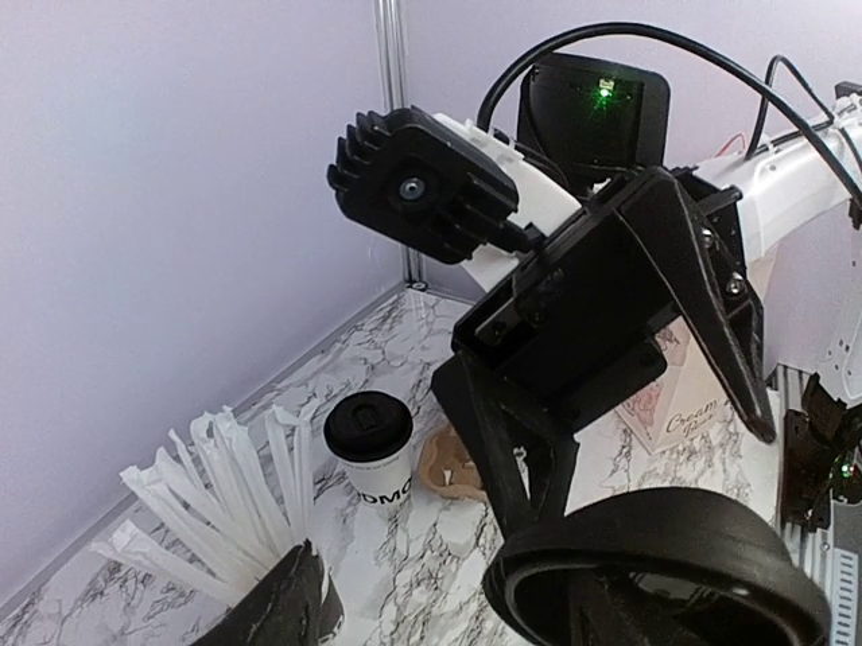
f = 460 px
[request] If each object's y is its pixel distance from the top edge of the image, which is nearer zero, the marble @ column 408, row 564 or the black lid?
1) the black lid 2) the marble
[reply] 1
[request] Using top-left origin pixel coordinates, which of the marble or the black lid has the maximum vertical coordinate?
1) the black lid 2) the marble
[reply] 2
